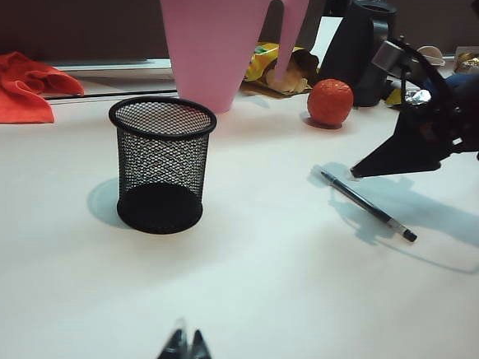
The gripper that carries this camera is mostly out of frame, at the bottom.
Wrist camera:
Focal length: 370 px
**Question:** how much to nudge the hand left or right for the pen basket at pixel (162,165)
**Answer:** 4.2 centimeters left

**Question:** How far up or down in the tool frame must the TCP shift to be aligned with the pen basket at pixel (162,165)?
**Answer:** 4.8 centimeters down

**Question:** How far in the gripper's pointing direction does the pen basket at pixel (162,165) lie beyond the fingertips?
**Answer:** ~21.4 centimeters

